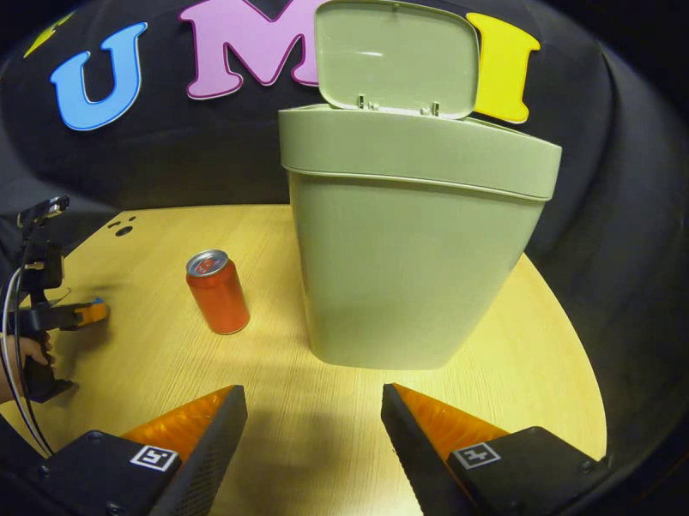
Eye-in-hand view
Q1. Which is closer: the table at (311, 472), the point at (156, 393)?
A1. the table at (311, 472)

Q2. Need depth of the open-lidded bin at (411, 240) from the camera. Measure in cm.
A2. ~17.9 centimetres

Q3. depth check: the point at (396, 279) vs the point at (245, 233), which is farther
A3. the point at (245, 233)

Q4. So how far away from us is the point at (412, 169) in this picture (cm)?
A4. ~14.6 centimetres

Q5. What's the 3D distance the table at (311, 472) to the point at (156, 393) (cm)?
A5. ~20.9 centimetres

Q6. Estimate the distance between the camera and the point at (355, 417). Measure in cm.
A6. ~23.5 centimetres

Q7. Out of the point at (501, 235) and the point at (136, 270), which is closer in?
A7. the point at (501, 235)

